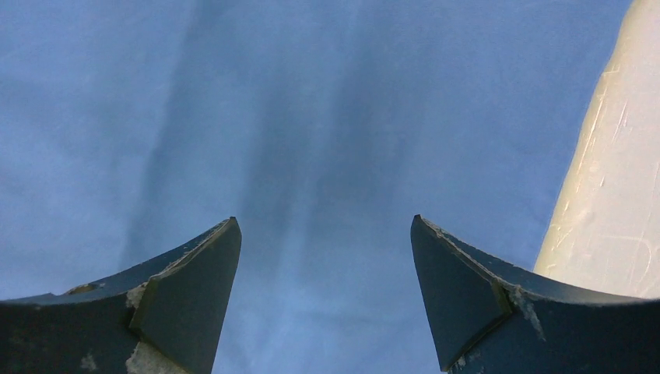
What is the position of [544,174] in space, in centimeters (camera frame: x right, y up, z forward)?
(15.8, 1.0, 24.4)

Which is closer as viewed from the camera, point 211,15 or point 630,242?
point 211,15

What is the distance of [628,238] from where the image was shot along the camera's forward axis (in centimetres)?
21.6

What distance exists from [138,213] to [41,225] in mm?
40

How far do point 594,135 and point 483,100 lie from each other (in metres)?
0.103

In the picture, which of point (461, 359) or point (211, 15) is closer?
point (461, 359)

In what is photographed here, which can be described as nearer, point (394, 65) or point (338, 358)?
point (394, 65)

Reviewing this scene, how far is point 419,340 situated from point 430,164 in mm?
123

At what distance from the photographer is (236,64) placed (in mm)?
167

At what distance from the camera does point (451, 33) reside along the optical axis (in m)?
0.201

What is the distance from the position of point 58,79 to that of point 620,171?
329 millimetres

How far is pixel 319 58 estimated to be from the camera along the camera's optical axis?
0.179 metres

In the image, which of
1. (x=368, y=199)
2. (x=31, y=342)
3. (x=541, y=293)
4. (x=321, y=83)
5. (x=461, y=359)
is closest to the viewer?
(x=31, y=342)

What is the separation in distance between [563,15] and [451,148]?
0.398 feet

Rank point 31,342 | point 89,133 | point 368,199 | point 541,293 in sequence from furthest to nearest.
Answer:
point 368,199, point 89,133, point 541,293, point 31,342

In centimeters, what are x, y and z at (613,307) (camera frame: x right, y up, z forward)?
(3.7, -1.6, 4.4)

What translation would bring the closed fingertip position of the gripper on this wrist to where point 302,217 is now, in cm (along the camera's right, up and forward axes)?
(-1.3, 0.0, 4.2)

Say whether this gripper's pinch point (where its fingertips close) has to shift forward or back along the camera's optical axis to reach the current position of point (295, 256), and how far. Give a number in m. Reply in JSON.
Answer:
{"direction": "forward", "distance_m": 0.044}

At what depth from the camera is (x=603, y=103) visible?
246 millimetres

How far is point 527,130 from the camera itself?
0.761 feet

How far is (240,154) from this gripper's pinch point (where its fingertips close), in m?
0.061

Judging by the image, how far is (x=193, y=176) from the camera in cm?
17.0

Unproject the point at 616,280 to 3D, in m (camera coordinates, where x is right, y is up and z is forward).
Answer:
(0.188, -0.060, 0.218)

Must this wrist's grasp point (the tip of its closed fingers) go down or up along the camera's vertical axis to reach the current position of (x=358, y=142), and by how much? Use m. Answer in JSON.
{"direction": "up", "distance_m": 0.043}

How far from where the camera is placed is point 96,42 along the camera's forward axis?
147 millimetres

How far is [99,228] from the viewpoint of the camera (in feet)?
0.527

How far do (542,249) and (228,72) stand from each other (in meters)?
0.257
